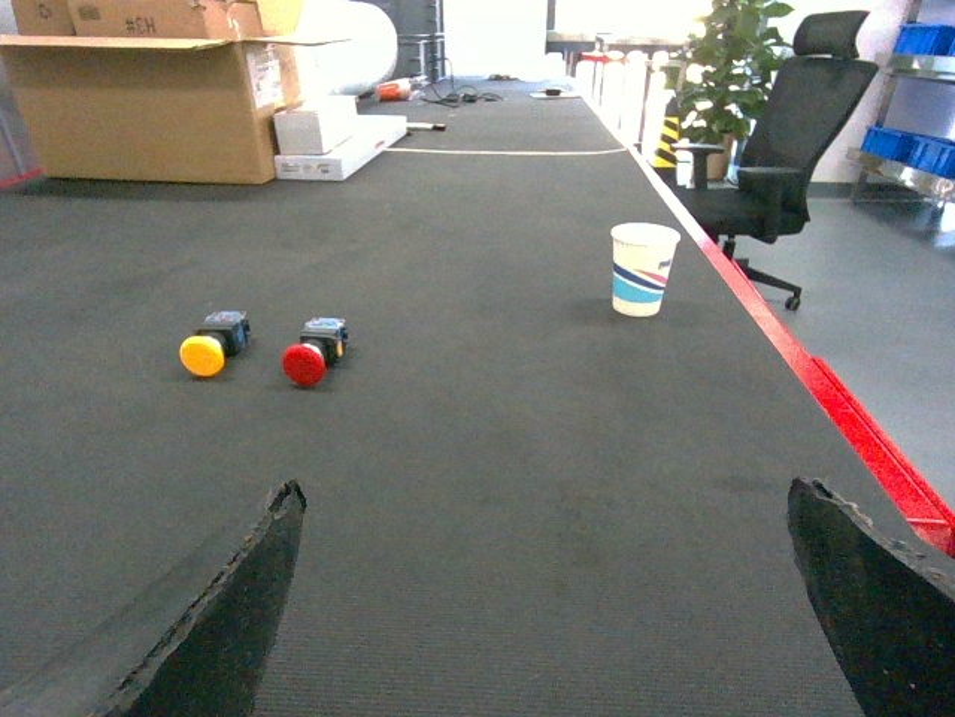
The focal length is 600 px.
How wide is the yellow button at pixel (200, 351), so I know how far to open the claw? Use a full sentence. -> Side to side, the width of the yellow button at pixel (200, 351) is about 4.0 centimetres.
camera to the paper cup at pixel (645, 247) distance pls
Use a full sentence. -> The camera's distance to the paper cup at pixel (645, 247) comes out to 64.5 centimetres.
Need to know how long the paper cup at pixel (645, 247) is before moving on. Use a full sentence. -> The longest measurement of the paper cup at pixel (645, 247) is around 10.4 centimetres.
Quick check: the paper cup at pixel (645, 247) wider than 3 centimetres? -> Yes.
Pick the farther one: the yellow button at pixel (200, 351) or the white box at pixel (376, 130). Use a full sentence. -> Of the yellow button at pixel (200, 351) and the white box at pixel (376, 130), the one farther from the camera is the white box.
